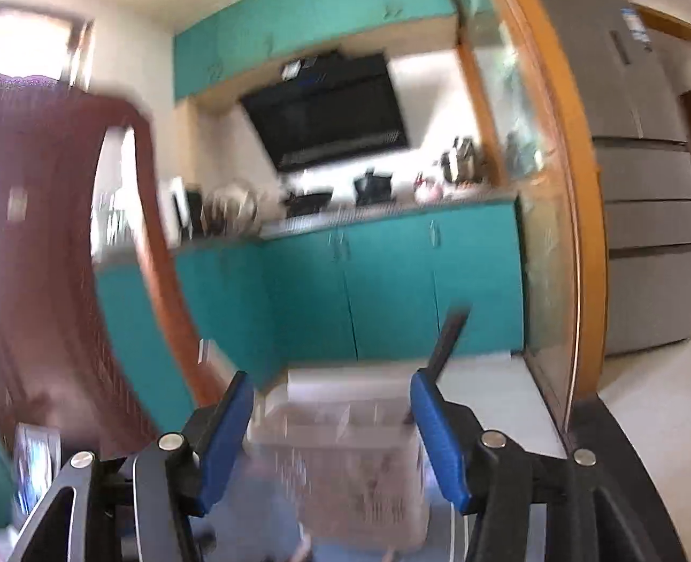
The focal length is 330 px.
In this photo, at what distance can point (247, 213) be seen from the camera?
5.641ft

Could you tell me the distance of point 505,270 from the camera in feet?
4.557

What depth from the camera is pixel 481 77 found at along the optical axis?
1.430 meters

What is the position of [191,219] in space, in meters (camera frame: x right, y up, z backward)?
(-0.673, 0.275, -1.323)

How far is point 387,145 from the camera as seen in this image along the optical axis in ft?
6.040

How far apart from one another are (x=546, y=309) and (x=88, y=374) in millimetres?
1328

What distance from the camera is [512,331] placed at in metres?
1.432

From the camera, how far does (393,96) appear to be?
1615 mm

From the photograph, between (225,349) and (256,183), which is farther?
(256,183)

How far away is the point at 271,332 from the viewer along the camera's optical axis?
1719mm

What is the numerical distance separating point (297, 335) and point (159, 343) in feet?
2.863

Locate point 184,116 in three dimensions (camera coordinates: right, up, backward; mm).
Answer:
(-1015, 1066, -1741)

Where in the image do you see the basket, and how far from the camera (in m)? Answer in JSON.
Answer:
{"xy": [355, 471], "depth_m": 0.230}

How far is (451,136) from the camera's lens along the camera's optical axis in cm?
179.5

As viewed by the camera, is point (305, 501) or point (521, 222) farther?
point (521, 222)

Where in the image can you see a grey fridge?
(638,160)

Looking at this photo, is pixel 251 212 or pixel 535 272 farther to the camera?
pixel 251 212

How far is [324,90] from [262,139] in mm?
518

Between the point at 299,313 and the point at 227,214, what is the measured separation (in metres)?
0.673
